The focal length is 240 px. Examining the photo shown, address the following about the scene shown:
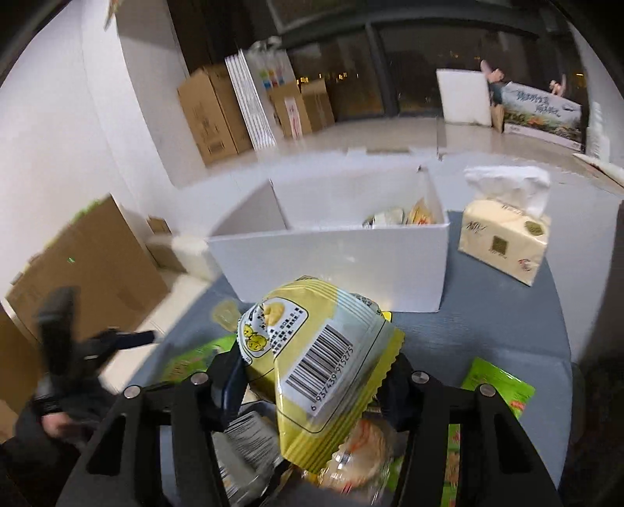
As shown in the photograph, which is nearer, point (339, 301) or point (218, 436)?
point (339, 301)

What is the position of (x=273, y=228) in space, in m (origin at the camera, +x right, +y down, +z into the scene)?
(-0.066, -0.079, 0.450)

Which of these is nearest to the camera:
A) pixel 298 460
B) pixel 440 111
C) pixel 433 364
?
pixel 298 460

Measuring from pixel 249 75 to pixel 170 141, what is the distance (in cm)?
40.5

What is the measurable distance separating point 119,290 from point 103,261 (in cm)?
12.8

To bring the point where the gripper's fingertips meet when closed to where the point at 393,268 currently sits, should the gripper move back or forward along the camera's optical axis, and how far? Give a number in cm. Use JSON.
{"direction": "forward", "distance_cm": 10.1}

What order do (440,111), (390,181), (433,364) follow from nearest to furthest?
(433,364), (390,181), (440,111)

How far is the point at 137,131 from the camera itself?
675mm

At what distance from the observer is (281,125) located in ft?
2.546

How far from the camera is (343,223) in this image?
44.2cm

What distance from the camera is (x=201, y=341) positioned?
0.317 meters

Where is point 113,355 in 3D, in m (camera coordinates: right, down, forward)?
(-0.234, 0.103, 0.204)

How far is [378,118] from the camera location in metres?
0.800

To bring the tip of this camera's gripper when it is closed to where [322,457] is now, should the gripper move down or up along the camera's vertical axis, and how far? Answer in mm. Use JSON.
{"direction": "down", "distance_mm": 25}

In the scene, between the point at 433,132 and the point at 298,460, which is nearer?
the point at 298,460

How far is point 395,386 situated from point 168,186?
1.032m

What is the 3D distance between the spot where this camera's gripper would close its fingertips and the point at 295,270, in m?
0.151

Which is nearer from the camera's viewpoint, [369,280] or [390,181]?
[369,280]

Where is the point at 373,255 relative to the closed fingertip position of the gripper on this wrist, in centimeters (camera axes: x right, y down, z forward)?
(6.3, -5.0, 9.8)

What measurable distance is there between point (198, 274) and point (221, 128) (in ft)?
1.995

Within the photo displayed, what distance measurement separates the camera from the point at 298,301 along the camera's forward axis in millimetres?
94

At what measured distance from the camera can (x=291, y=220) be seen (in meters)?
0.482

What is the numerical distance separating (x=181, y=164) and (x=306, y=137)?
52.2 centimetres

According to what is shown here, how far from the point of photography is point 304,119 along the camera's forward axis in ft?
2.381

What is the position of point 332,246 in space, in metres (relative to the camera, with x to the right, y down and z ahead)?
(0.024, -0.023, 0.235)

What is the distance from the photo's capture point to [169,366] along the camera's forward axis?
0.282m

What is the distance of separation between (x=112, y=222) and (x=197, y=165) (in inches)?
17.24
